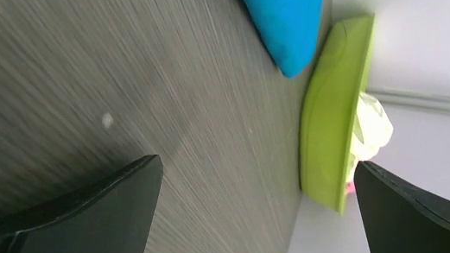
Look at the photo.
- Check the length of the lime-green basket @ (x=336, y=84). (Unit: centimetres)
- I'd guess 33.4cm.
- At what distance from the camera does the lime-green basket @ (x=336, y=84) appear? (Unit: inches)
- Roughly 19.1in.
